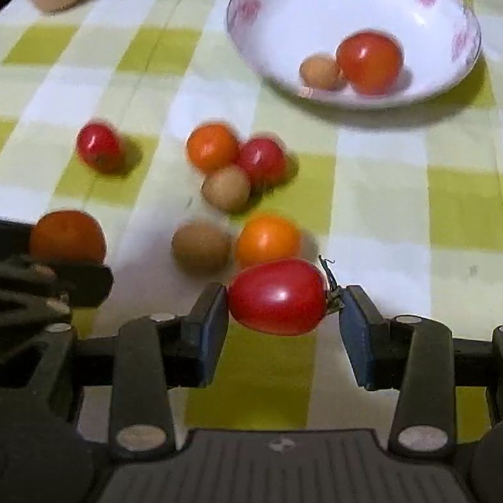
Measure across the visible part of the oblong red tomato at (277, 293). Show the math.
True size ~ 2.2 cm
Edges: (277, 260), (277, 334)
Size in the image = 334 - 260 = 74 px
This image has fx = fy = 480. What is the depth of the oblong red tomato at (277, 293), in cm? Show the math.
Distance from the camera = focal length * true size / size in the image = 480 * 2.2 / 74 = 14.3 cm
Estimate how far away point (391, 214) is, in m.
0.264
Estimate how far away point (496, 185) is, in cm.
27.3
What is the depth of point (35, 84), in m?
0.322
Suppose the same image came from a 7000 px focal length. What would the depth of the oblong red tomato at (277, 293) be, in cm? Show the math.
Distance from the camera = focal length * true size / size in the image = 7000 * 2.2 / 74 = 208.1 cm
